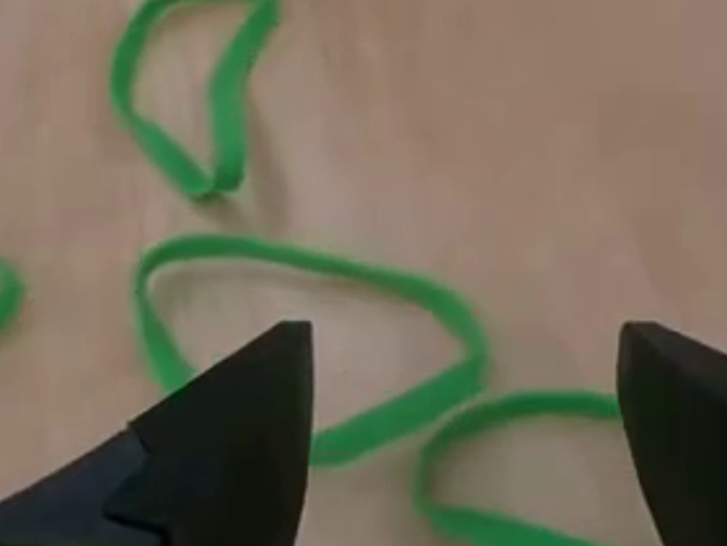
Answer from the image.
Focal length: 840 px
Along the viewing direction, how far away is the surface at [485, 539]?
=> Around 5.3 inches.
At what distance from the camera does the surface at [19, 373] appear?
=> The surface at [19, 373] sits about 6.7 inches away.
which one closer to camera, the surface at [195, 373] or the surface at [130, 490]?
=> The nearer one is the surface at [130, 490].
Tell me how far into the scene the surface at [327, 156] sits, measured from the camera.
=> 6.9 inches or so.
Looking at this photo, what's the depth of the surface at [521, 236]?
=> I'd estimate 6.1 inches.
